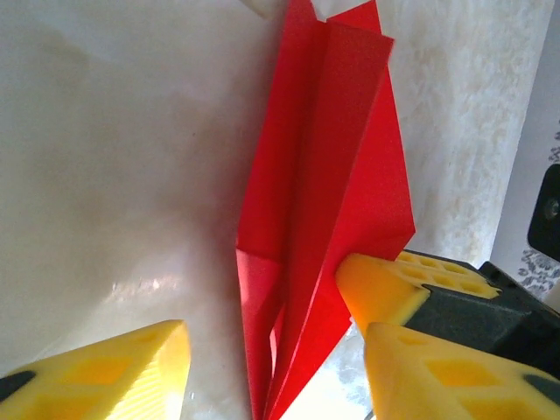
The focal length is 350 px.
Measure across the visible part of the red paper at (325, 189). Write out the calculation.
True span ≈ 15.5 cm
Edge pixels: (325, 23), (325, 358)
Apparent span = 358 - 23 = 335 px
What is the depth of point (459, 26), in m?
0.253
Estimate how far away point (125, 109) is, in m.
0.093
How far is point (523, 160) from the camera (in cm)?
57.7
